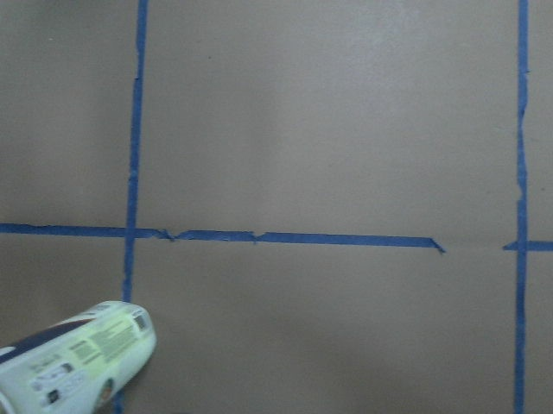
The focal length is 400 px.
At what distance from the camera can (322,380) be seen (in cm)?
39.4

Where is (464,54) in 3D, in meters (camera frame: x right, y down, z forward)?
(0.193, -0.156, 0.411)

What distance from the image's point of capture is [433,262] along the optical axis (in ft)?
1.308

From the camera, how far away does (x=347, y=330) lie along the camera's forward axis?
0.396m

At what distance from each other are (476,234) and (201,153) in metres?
0.289

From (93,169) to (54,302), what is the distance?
14.1 centimetres

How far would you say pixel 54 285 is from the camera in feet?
1.331

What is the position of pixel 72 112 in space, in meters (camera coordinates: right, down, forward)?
(-0.214, -0.097, 0.417)

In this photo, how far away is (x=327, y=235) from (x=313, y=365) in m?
0.129

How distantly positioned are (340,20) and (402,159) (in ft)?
0.525

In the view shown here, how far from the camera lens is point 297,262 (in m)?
0.402

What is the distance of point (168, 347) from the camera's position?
1.310 feet

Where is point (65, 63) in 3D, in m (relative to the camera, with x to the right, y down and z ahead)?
(-0.224, -0.150, 0.420)

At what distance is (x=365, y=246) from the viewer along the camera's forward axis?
0.401 m

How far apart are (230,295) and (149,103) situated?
21.6 cm

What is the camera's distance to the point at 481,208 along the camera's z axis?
0.401m

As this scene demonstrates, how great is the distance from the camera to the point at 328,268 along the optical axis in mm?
401

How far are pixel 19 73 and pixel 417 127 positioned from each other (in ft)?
1.378
